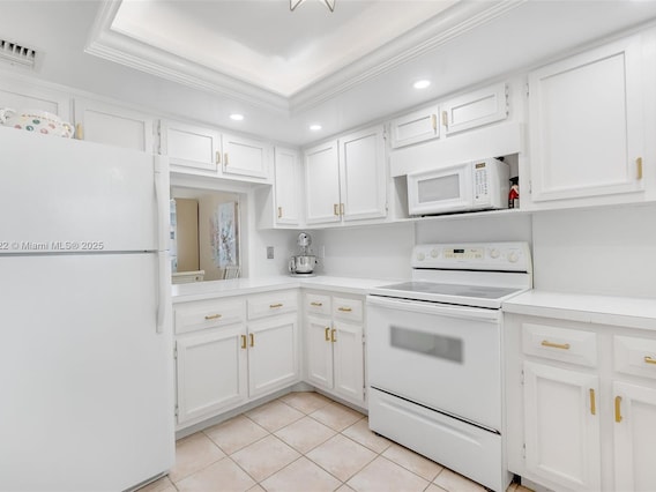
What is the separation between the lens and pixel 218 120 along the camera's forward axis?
2.47 meters

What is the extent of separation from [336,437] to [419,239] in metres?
1.49

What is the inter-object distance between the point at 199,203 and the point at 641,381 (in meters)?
3.00

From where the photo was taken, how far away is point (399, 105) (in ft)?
7.51

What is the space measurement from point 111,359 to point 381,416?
1531 millimetres

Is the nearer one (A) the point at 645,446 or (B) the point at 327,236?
(A) the point at 645,446

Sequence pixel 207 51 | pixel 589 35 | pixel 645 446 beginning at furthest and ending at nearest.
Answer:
pixel 207 51
pixel 589 35
pixel 645 446

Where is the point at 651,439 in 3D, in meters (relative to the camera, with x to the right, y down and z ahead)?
(1.23, 0.74, 1.27)

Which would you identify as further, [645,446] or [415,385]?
[415,385]

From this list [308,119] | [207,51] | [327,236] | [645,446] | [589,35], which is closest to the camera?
[645,446]

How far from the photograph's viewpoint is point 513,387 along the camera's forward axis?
1593mm

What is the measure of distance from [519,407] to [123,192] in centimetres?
214

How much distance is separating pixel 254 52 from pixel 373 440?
2.53 m

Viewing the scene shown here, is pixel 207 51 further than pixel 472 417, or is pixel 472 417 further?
pixel 207 51

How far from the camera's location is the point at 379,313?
6.75ft

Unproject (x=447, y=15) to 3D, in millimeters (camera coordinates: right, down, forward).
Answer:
(550, -1060, 1524)

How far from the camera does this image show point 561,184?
1707mm

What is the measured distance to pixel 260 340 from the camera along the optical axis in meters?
2.42

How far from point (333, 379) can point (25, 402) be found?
174 centimetres

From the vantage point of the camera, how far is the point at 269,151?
9.60 ft

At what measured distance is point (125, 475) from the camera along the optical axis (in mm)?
1549

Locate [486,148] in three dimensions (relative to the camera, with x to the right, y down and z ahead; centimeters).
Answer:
(92, -57, 193)

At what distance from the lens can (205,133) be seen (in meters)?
2.50
